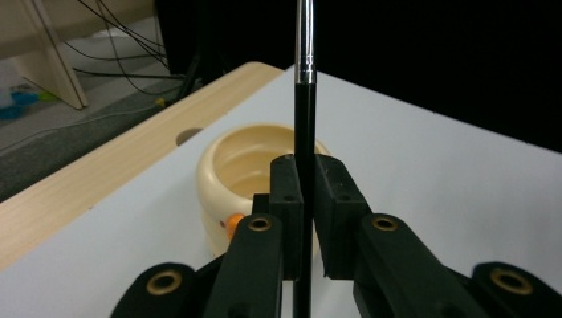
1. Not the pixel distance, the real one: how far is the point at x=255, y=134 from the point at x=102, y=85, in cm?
roughly 185.8 cm
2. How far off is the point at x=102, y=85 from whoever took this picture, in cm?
roughly 171.1 cm
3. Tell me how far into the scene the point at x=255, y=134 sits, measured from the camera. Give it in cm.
roughly 23.6 cm
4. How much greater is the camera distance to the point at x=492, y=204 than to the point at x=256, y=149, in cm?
roughly 8.0 cm
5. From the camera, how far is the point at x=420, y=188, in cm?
roughly 33.3 cm
